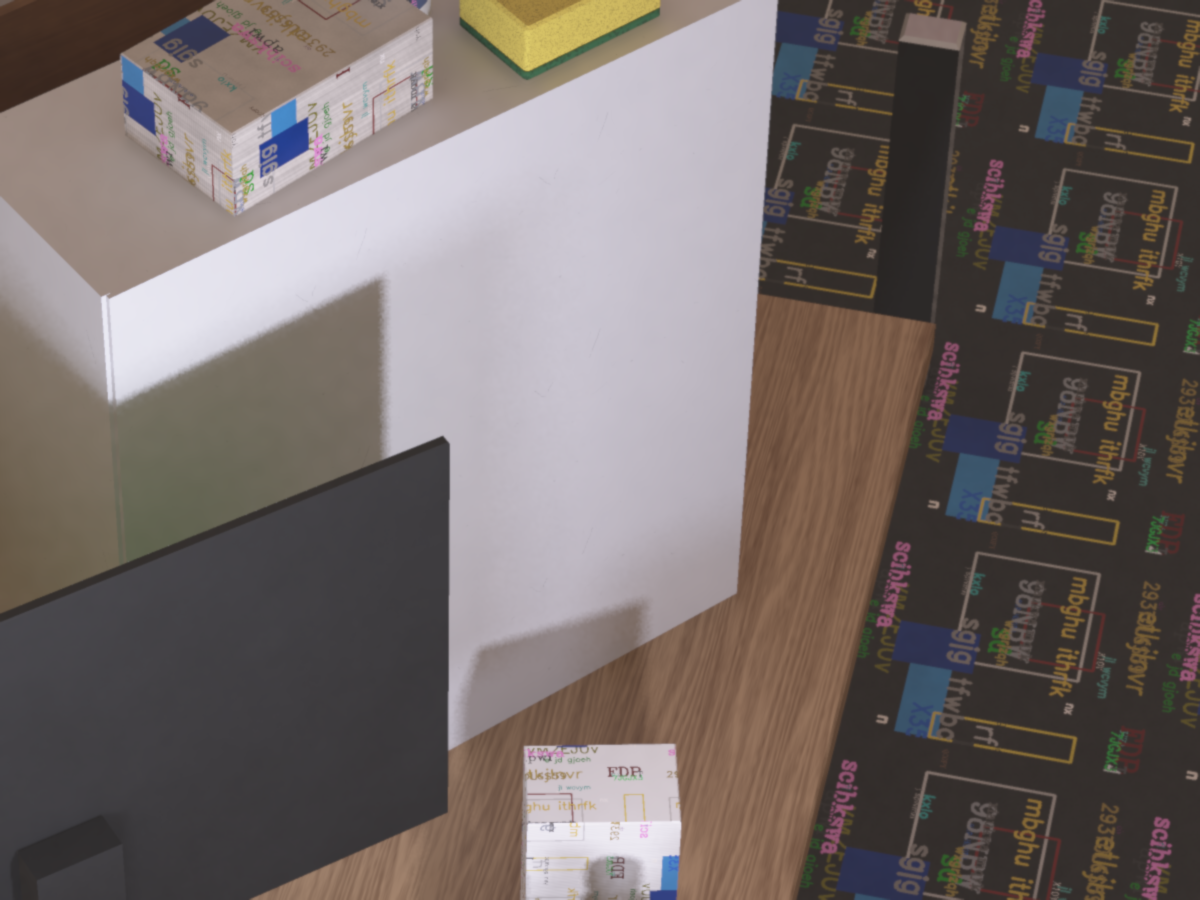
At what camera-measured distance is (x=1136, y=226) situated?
465.0cm

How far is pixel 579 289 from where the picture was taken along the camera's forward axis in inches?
113.18

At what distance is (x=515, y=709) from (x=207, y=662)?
0.506 m

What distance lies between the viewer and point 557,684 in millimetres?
3125

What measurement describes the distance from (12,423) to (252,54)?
0.985ft

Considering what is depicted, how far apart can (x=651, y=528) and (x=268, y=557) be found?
52.8 centimetres

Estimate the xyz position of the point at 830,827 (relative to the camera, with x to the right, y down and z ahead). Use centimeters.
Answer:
(20.5, 33.5, 406.6)

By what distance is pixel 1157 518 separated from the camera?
4.353 m

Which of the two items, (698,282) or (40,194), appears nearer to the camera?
(40,194)

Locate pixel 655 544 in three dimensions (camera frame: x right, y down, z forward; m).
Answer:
(0.038, 0.064, 3.099)

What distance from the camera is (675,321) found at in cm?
296.1

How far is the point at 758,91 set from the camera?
9.419 feet

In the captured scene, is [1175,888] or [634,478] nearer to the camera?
[634,478]

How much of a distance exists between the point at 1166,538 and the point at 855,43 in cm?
77.3

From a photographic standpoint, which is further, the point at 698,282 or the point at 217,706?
the point at 698,282

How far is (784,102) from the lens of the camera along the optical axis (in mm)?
4775

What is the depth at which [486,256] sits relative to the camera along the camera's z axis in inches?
110.04
